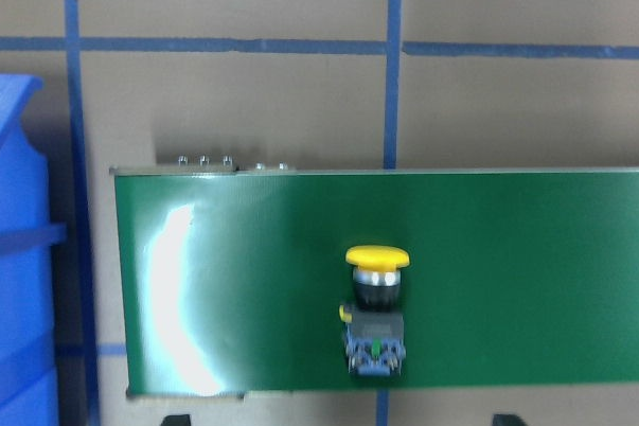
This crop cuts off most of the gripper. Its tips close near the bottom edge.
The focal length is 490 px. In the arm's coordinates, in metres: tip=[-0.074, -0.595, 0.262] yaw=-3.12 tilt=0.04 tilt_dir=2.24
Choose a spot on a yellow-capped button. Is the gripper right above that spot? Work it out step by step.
Yellow-capped button: at (379, 259)
Going straight down, the gripper lands at: (319, 292)
Gap right in the image ≈ 0.041 m
Gap up in the image ≈ 0.025 m
Image right, in the arm's axes = (cos(yaw), sin(yaw)) = (cos(-3.12), sin(-3.12)) = (-1.000, -0.022)
Image up, in the arm's axes = (-sin(yaw), cos(yaw)) = (0.022, -1.000)
Move = gap right × image right + gap up × image up = 0.041 × (-1.000, -0.022) + 0.025 × (0.022, -1.000) = (-0.040, -0.026) m
Goal = tip + move = (-0.074, -0.595) + (-0.040, -0.026) = (-0.114, -0.621) m
Length of the move = √((-0.040)² + (-0.026)²) = 0.048 m
Lined up (within 0.02 m)? 0.048 ≥ 0.02, so no
